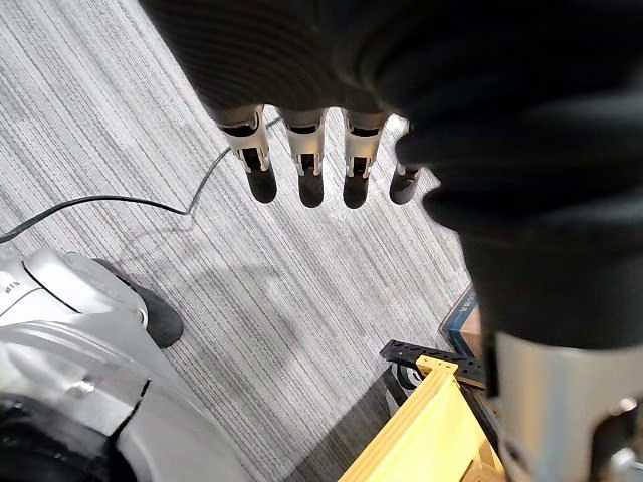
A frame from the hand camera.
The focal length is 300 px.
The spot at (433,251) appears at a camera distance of 0.786 metres.
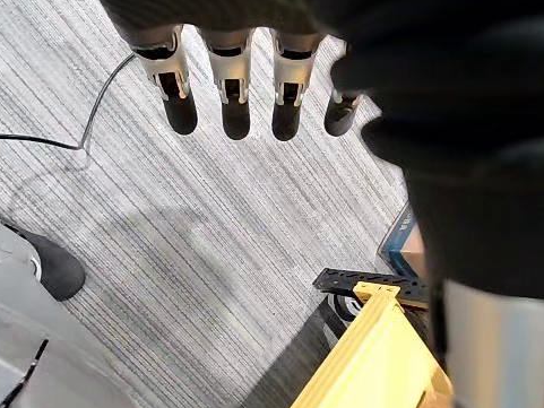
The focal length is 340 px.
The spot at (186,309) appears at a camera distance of 0.581 metres.
